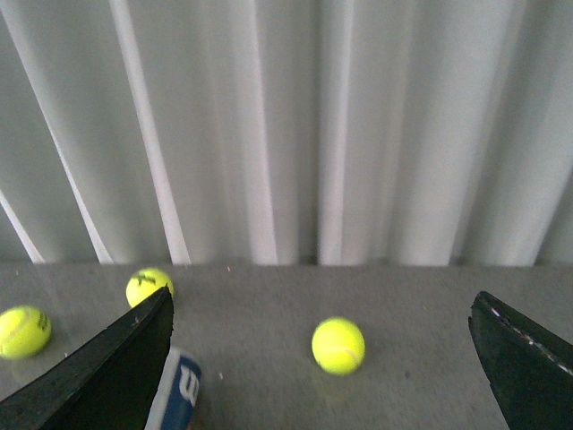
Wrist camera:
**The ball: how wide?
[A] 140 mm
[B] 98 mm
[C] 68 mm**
[C] 68 mm

